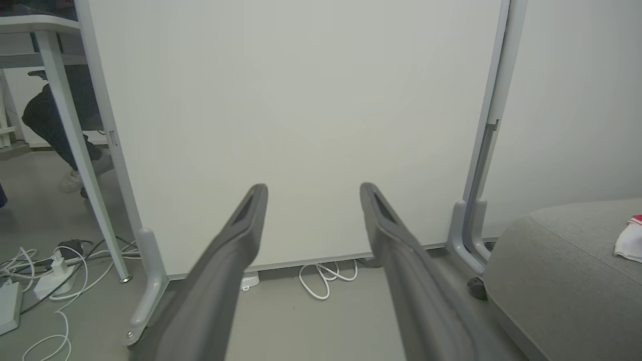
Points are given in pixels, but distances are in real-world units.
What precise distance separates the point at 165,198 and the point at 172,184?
47mm

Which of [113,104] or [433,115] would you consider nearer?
[113,104]

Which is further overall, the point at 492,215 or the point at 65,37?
the point at 492,215

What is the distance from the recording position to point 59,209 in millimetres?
1314

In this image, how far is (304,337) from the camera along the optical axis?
623 mm

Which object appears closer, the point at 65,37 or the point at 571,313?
the point at 571,313

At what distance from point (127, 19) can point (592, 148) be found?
4.632 ft

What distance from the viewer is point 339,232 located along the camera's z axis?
0.766 meters

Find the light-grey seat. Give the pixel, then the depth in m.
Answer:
(552,271), 0.443 m

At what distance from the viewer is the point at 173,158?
1.994ft

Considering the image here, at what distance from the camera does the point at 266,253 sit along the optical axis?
74.3 cm

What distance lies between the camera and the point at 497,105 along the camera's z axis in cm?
70.4

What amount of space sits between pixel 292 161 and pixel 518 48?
2.267 ft

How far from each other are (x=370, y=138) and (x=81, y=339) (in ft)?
3.086

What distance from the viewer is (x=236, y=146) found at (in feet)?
2.043

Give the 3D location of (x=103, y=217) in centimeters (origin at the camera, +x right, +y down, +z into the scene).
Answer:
(-67.5, 13.6, 73.3)

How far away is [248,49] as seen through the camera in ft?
1.807

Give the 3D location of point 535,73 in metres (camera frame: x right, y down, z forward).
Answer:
(0.617, -0.287, 0.681)
